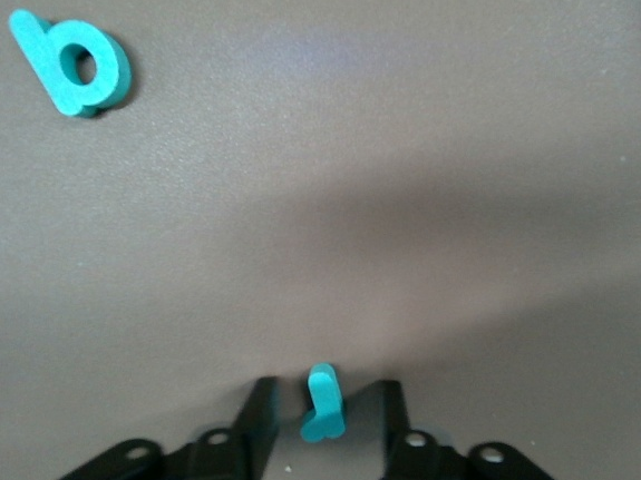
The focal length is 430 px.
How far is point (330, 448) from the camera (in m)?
0.16
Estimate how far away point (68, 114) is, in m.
0.13
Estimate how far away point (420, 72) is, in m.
0.14
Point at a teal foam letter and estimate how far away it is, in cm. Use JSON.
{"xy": [50, 47], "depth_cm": 12.6}
